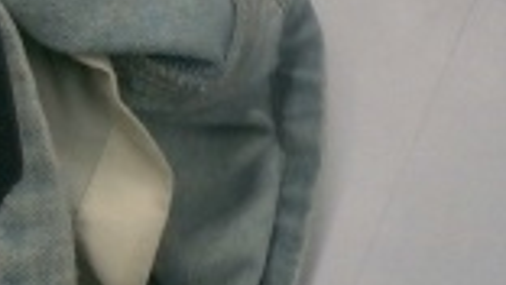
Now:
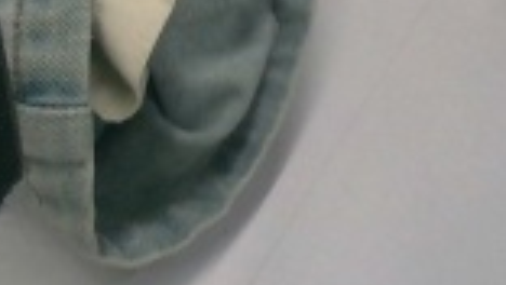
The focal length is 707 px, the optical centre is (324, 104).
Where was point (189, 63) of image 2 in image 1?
[193, 244]
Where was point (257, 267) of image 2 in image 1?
out of view
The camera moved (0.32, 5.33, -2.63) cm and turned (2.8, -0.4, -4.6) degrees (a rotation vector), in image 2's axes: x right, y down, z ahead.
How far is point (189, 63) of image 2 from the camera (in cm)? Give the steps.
In image 1: (193, 244)
Lens distortion: small
Corrected for the turn = (193, 244) rotated by (-2.8, 0.4, 4.6) degrees = (184, 269)
Parallax in y = 269 - 63 = 206 px
Pixels from centre = 269 - 104 = 165 px
Depth = (focal length × move down - pixels from centre × move ahead) / parallax = (707 × 5.33 - 165 × (-2.63)) / 206 = (3768.31 - (-433.95)) / 206 = 4202.26 / 206 = 20.4 cm
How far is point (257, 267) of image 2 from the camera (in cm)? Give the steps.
In image 1: out of view, so can't triangulate
Depth by eye ≈ 22.4 cm
